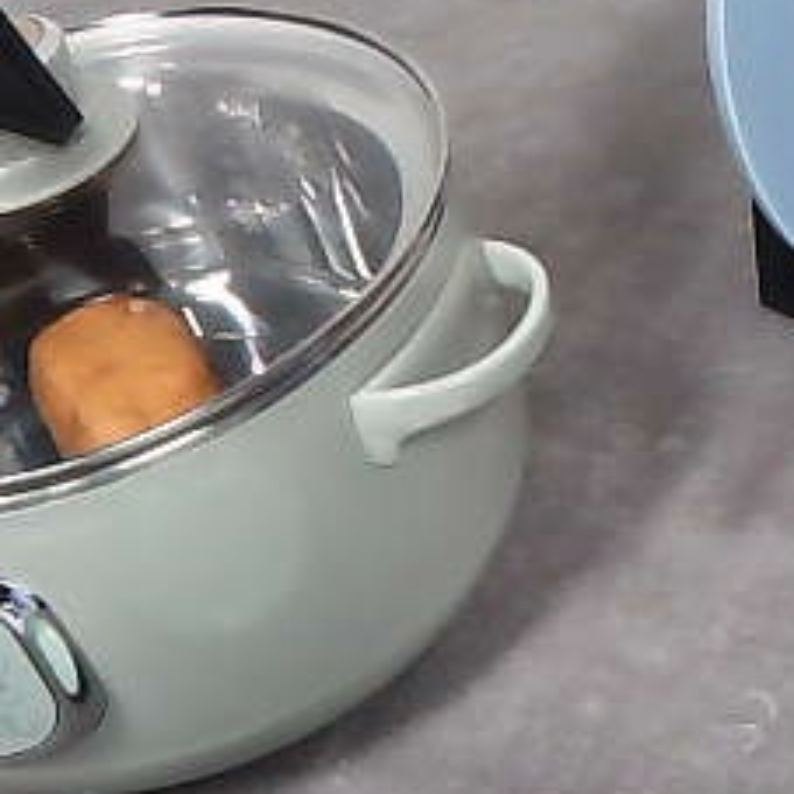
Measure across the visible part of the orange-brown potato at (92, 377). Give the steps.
True span ~ 5.3 cm
Endpoints: (36, 403), (192, 332)
Apparent span = sqrt((192 - 36)**2 + (403 - 332)**2) = 171 px
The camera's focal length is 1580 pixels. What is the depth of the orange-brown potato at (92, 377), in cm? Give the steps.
Distance from the camera = focal length * true span / apparent span = 1580 * 5.3 / 171 = 49.0 cm
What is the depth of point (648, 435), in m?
0.559
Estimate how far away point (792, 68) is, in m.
0.512
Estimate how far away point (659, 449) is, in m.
0.552
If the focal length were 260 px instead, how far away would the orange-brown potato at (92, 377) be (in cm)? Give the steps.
Distance from the camera = focal length * true span / apparent span = 260 * 5.3 / 171 = 8.1 cm
